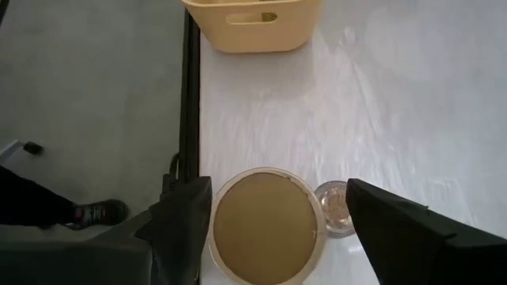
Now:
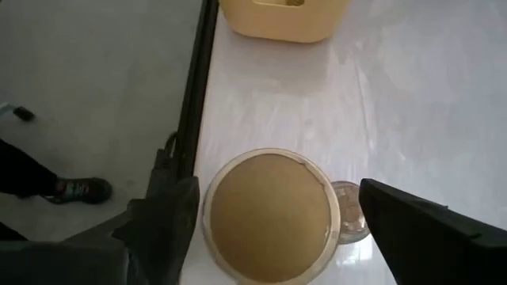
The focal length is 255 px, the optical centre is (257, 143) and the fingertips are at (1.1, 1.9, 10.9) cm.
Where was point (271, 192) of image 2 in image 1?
[263, 207]
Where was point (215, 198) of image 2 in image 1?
[216, 216]
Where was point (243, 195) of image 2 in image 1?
[240, 213]
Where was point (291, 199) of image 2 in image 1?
[281, 210]
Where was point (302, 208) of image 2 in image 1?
[291, 217]
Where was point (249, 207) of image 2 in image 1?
[246, 222]
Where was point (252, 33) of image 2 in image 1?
[235, 50]
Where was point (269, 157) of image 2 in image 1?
[259, 175]
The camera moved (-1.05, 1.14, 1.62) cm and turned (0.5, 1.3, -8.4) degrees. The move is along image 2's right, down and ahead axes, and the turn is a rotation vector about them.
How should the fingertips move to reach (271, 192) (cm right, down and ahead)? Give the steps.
Same point in image 1: (263, 207)
Lens distortion: small
Corrected for the turn = (263, 207) rotated by (-0.5, -1.3, 8.4) degrees = (248, 209)
Shift in x = 248 − 271 = -23 px
Pixels from centre = 248 − 257 = -9 px
Depth = (focal length × move right − pixels from centre × move ahead) / shift = (255 × (-1.05) − (-9) × 1.62) / (-23) = (-267.75 − (-14.58)) / (-23) = -253.17 / (-23) = 11.0 cm
Right of the camera = (x − centre x) × depth / focal length = (271 − 257) × 11.0 / 255 = 0.6 cm
Down from the camera = (y − centre y) × depth / focal length = (192 − 143) × 11.0 / 255 = 2.1 cm
Offset = (right, down, depth) − fingertips = (0.6, 2.1, 11.0) − (1.1, 1.9, 10.9) = (-0.5, 0.2, 0.1) cm
Between the fingers? yes
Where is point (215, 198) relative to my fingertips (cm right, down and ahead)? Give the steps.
Same point in image 1: (216, 216)
Lens distortion: small
Corrected for the turn = (216, 216) rotated by (-0.5, -1.3, 8.4) degrees = (199, 211)
Shift in x = 199 − 215 = -16 px
Pixels from centre = 199 − 257 = -58 px
Depth = (focal length × move right − pixels from centre × move ahead) / shift = (255 × (-1.05) − (-58) × 1.62) / (-16) = (-267.75 − (-93.96)) / (-16) = -173.79 / (-16) = 10.9 cm
Right of the camera = (x − centre x) × depth / focal length = (215 − 257) × 10.9 / 255 = -1.8 cm
Down from the camera = (y − centre y) × depth / focal length = (198 − 143) × 10.9 / 255 = 2.4 cm
Offset = (right, down, depth) − fingertips = (-1.8, 2.4, 10.9) − (1.1, 1.9, 10.9) = (-2.9, 0.5, 0.0) cm
Between the fingers? maybe
